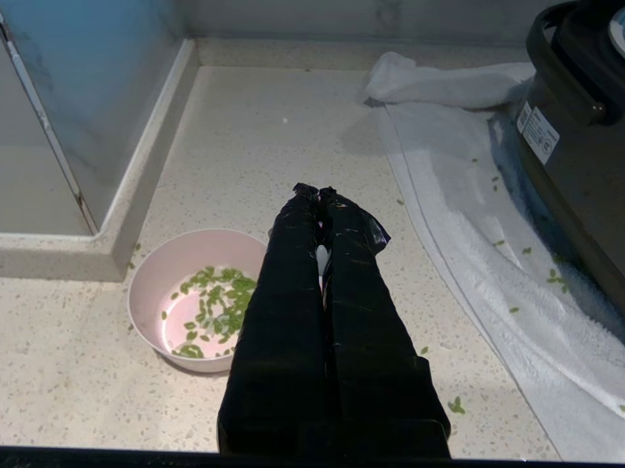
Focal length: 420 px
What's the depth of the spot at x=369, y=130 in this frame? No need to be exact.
54 centimetres.
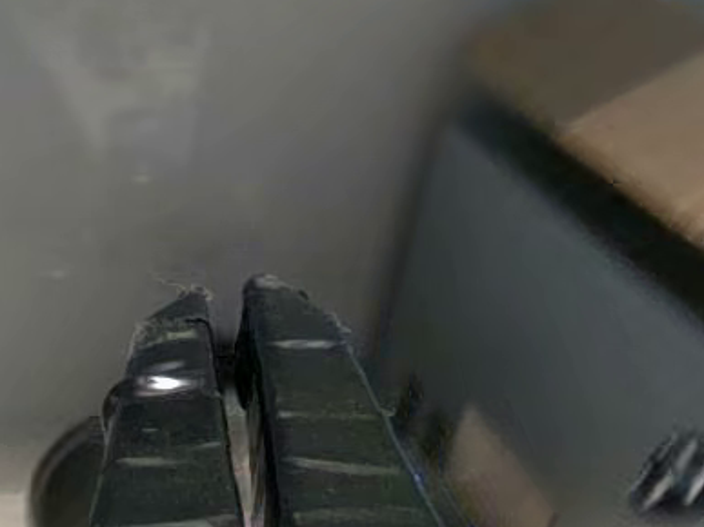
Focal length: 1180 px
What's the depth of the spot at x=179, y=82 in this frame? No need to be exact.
70 centimetres.
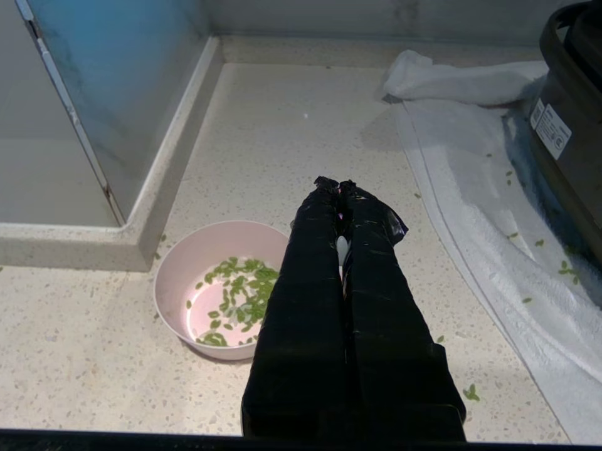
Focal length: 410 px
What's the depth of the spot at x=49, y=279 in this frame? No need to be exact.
36 centimetres.
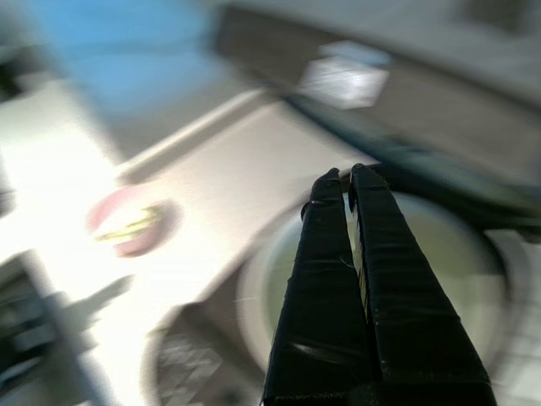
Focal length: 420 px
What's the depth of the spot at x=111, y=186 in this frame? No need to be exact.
76 centimetres.
